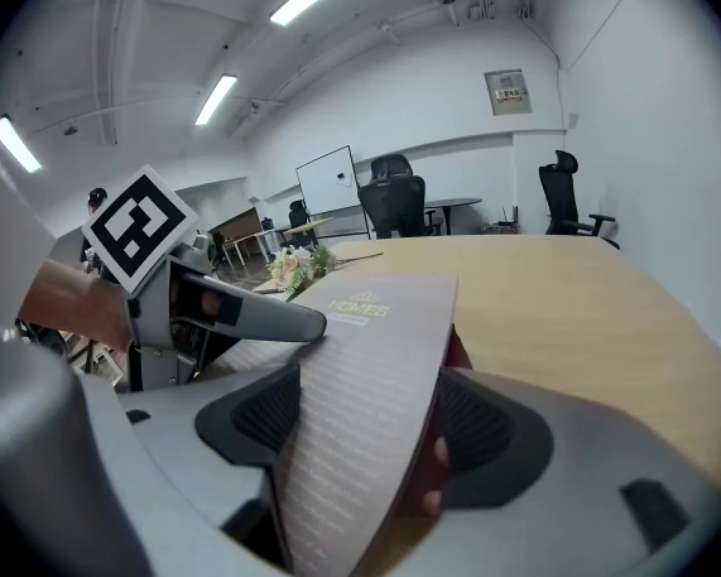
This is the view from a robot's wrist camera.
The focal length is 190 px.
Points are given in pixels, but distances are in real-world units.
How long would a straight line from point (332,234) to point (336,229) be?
14.4 centimeters
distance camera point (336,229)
326.5 centimeters
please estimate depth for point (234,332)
10.6 centimeters
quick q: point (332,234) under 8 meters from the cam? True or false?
true
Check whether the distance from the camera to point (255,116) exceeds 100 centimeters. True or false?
true
